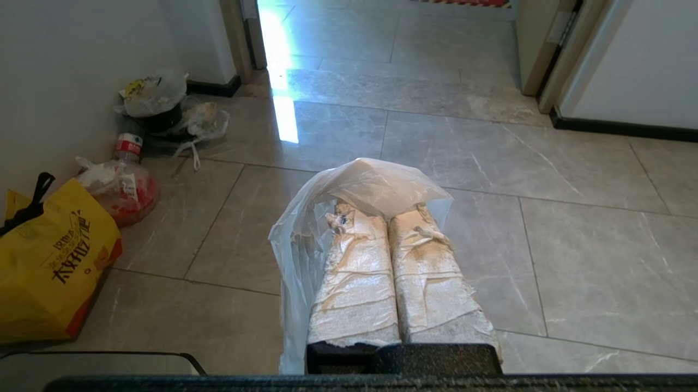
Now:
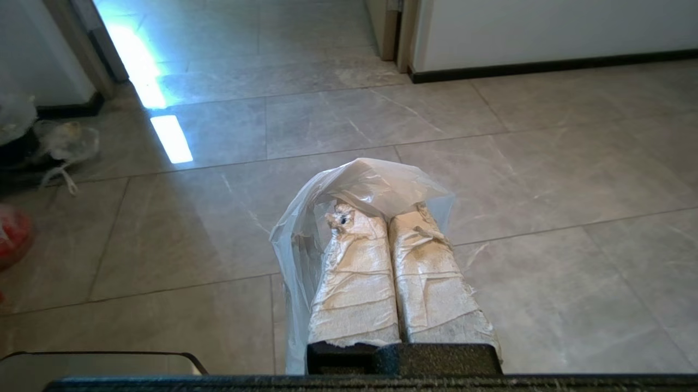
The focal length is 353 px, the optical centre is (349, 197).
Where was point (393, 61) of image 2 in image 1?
[536, 97]
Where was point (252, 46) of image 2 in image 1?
[386, 53]
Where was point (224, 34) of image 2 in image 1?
[361, 37]
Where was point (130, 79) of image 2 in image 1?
[267, 68]
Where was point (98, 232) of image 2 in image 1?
[207, 212]
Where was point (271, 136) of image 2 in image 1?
[386, 154]
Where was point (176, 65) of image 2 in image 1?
[310, 61]
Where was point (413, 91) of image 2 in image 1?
[552, 136]
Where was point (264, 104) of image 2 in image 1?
[386, 118]
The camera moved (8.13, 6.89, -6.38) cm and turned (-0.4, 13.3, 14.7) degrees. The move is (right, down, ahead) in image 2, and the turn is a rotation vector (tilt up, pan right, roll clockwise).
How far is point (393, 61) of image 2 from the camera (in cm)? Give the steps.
In image 1: (536, 97)
Lens distortion: small
Corrected for the turn = (536, 97) rotated by (0.4, -13.3, -14.7) degrees = (414, 72)
Parallax in x = 414 - 393 = 21 px
Pixels from centre = 414 - 349 = 65 px
Depth = (focal length * move right - pixels from centre * move ahead) / parallax = (353 * 8.13 - 65 * (-6.38)) / 21 = (2869.89 - (-414.7)) / 21 = 3284.59 / 21 = 156.4 cm
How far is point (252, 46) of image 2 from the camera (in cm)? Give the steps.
In image 1: (386, 53)
Lens distortion: small
Corrected for the turn = (386, 53) rotated by (0.4, -13.3, -14.7) degrees = (266, 54)
Parallax in x = 266 - 252 = 14 px
Pixels from centre = 266 - 349 = -83 px
Depth = (focal length * move right - pixels from centre * move ahead) / parallax = (353 * 8.13 - (-83) * (-6.38)) / 14 = (2869.89 - 529.54) / 14 = 2340.35 / 14 = 167.2 cm
